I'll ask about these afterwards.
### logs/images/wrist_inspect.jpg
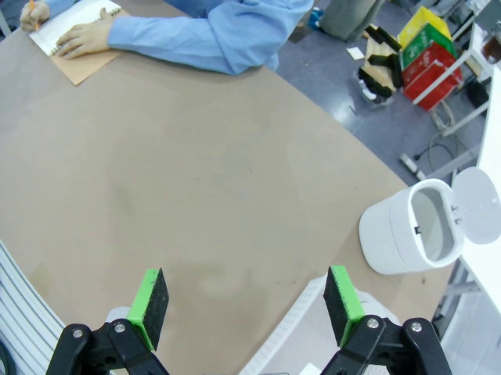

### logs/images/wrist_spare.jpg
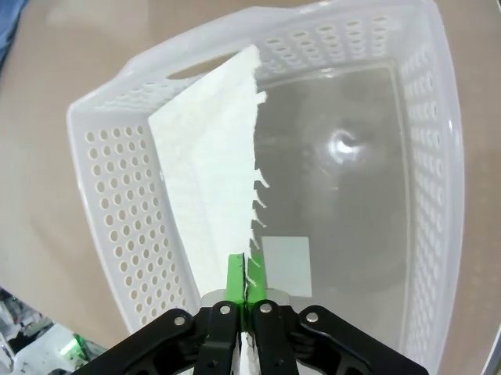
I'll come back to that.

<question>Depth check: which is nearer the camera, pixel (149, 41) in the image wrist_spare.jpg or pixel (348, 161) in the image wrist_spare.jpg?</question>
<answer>pixel (348, 161) in the image wrist_spare.jpg</answer>
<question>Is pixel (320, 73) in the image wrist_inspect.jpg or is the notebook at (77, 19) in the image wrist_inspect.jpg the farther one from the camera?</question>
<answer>pixel (320, 73) in the image wrist_inspect.jpg</answer>
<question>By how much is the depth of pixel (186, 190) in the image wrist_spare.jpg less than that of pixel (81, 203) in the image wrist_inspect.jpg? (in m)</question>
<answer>0.178</answer>
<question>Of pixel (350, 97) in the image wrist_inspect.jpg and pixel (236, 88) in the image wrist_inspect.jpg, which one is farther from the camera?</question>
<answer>pixel (350, 97) in the image wrist_inspect.jpg</answer>
